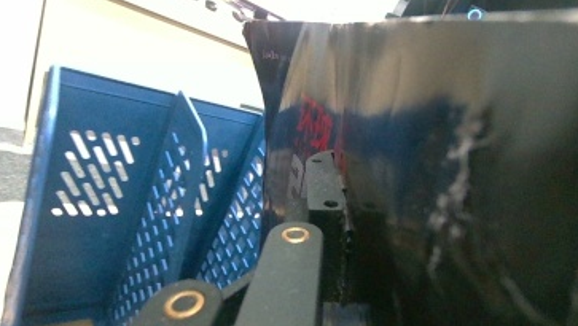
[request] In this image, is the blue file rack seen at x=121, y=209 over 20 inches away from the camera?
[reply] no
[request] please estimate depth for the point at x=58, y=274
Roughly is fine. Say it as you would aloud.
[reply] thirteen inches
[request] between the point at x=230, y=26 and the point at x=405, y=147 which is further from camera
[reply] the point at x=230, y=26
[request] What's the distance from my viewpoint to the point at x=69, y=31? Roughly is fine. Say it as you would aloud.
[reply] fifty-one inches
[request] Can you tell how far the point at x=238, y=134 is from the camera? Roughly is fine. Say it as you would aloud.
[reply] thirteen inches
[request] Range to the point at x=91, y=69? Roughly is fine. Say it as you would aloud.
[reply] fifty-five inches
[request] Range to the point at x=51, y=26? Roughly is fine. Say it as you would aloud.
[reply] fifty inches
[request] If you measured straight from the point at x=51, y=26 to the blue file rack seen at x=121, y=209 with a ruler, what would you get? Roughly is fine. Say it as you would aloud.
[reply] fifty inches
